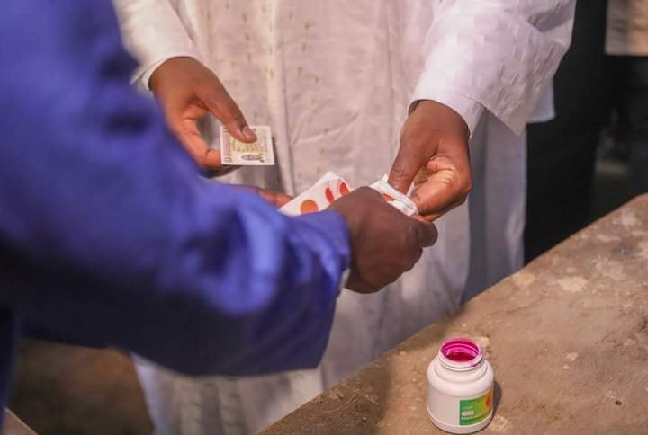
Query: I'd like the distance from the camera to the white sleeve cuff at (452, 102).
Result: Estimated at 151 cm.
